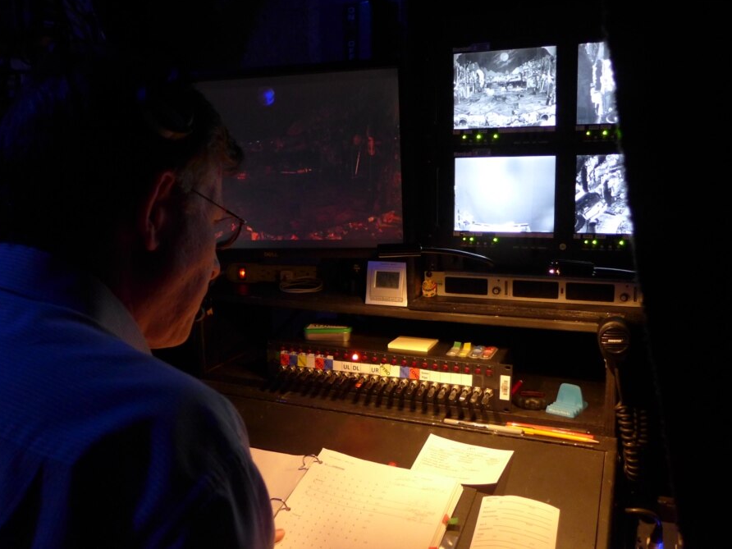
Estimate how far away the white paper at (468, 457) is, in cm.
128.6
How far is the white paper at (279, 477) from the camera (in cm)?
129.7
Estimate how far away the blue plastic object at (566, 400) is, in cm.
144.8
